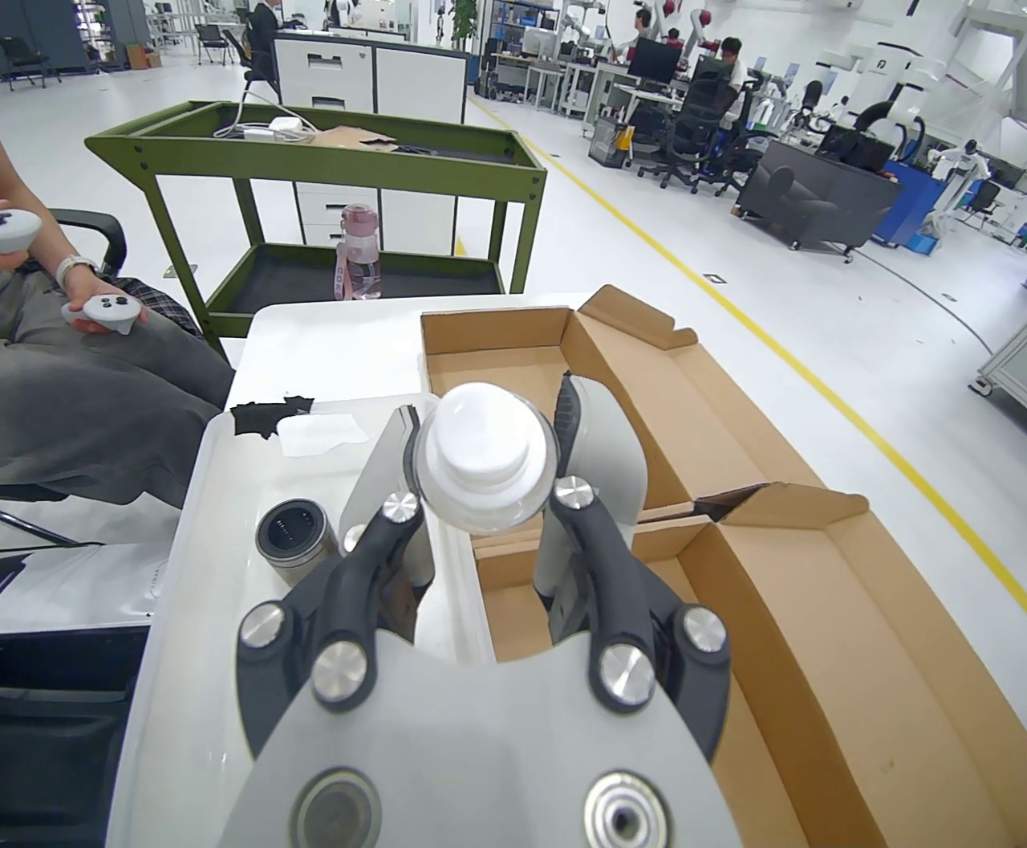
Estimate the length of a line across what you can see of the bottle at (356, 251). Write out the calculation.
Physical span ≈ 9.5 cm
Opposite edges: (337, 251), (379, 251)
Apparent span = 379 − 337 = 42 px
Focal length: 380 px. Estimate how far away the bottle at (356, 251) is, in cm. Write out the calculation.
Depth = focal length × physical span / apparent span = 380 × 9.5 / 42 = 86.0 cm
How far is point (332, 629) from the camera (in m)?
0.06
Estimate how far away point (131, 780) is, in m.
0.16
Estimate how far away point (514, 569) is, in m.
0.31
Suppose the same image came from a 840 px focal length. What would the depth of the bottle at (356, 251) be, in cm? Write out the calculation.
Depth = focal length × physical span / apparent span = 840 × 9.5 / 42 = 190.0 cm
